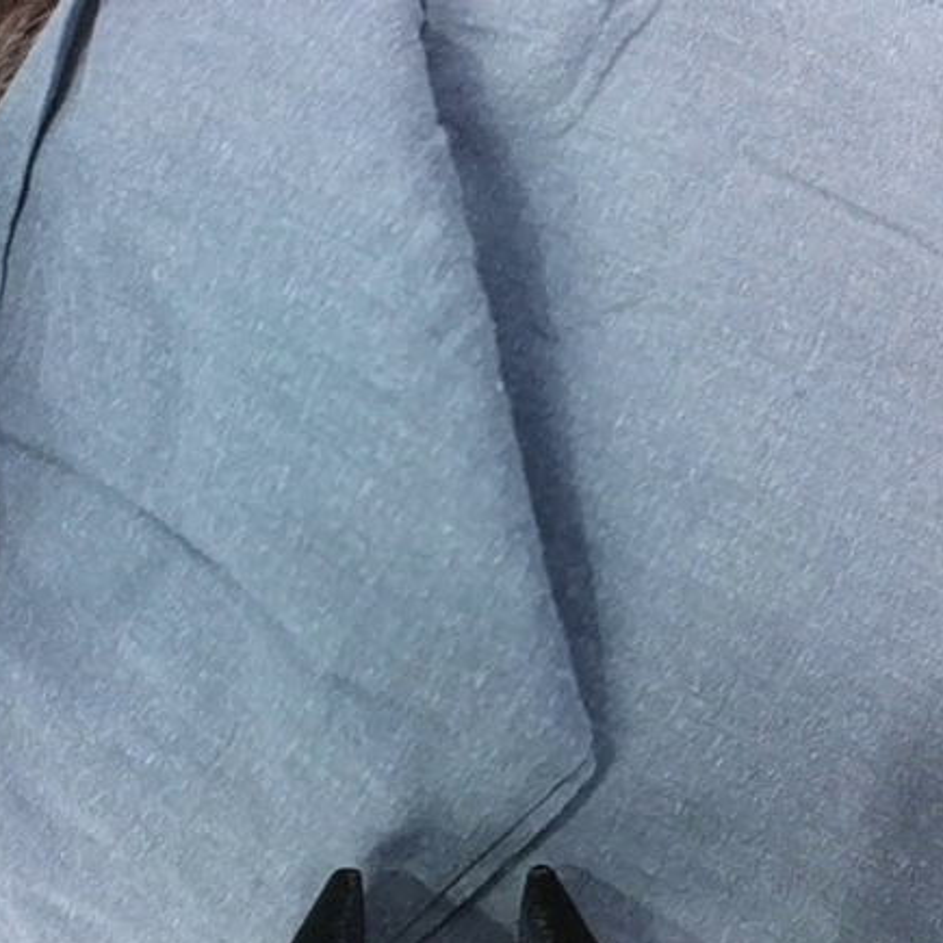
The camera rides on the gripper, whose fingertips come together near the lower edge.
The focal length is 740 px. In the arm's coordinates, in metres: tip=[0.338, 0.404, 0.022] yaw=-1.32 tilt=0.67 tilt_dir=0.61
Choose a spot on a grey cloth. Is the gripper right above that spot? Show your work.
Grey cloth: at (679, 406)
Going straight down, the gripper lands at: (443, 896)
Offset right in the picture: about 0.034 m
Offset up in the picture: about 0.067 m
Picture right, in the arm's axes = (cos(yaw), sin(yaw)) = (cos(-1.32), sin(-1.32)) = (0.248, -0.969)
Picture up, in the arm's axes = (-sin(yaw), cos(yaw)) = (0.969, 0.248)
Move = offset right * picture right + offset up * picture up = 0.034 * (0.248, -0.969) + 0.067 * (0.969, 0.248) = (0.073, -0.016) m
New position = tip + move = (0.338, 0.404) + (0.073, -0.016) = (0.411, 0.388) m
Distance to move = sqrt(0.073^2 + (-0.016)^2) = 0.075 m
Lined up (within 0.02 m)? 0.075 >= 0.02, so no
